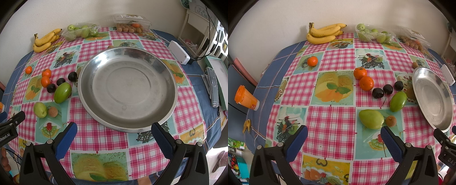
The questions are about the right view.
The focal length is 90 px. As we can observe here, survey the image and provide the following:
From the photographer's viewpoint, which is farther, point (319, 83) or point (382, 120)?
point (319, 83)

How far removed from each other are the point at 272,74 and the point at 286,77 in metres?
0.16

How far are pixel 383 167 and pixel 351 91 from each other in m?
0.21

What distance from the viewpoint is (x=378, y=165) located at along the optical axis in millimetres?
139

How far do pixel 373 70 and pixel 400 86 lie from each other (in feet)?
0.32

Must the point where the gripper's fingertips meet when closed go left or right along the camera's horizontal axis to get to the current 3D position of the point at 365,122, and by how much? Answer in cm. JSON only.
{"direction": "right", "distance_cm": 4.3}

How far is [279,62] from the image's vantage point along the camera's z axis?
0.39 metres

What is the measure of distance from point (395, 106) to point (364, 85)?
0.09m

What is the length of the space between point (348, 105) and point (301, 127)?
13.8 centimetres

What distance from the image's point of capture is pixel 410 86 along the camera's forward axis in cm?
21.3

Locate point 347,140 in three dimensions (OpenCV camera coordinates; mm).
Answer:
(8, 88, 177)

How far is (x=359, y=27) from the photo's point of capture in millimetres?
316

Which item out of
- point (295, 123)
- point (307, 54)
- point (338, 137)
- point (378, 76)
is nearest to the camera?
point (338, 137)

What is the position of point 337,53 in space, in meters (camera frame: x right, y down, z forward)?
(-0.025, -0.189, 0.314)

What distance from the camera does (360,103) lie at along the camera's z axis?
0.21 metres

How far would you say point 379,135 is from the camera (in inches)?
6.78

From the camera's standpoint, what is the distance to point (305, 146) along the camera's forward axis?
0.584ft

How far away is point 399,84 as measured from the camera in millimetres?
201

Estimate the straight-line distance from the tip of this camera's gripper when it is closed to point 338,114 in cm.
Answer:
7.7

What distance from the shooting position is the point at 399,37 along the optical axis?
0.36 m

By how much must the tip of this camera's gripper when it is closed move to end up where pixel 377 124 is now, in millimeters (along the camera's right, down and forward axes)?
(65, 13, 26)

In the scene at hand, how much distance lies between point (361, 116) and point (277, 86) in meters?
0.35

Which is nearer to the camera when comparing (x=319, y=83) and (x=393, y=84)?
(x=393, y=84)

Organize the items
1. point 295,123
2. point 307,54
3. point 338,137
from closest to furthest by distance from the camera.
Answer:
point 338,137 < point 295,123 < point 307,54

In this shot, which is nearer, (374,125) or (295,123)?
(374,125)

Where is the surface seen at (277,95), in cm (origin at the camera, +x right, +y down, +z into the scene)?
(-25.3, -1.9, 26.5)

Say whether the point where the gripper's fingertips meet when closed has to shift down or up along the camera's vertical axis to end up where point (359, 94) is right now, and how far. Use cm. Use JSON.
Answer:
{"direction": "up", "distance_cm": 5.0}
